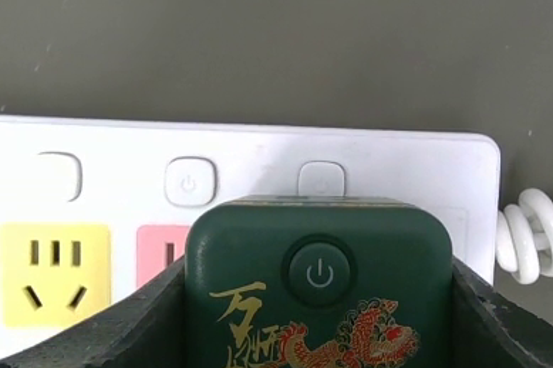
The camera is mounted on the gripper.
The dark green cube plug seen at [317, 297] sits 33 millimeters from the gripper's fingertips.
